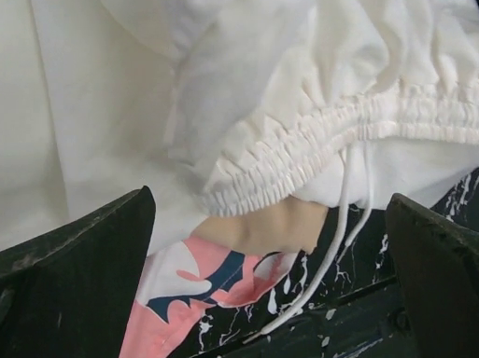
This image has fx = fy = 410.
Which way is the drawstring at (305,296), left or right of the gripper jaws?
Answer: right
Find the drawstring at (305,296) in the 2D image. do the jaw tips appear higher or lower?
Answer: higher
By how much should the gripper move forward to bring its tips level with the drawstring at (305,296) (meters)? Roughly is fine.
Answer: about 0.04 meters
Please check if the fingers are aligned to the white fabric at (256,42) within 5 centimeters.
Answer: yes
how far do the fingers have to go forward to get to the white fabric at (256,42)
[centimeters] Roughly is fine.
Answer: about 5 centimeters
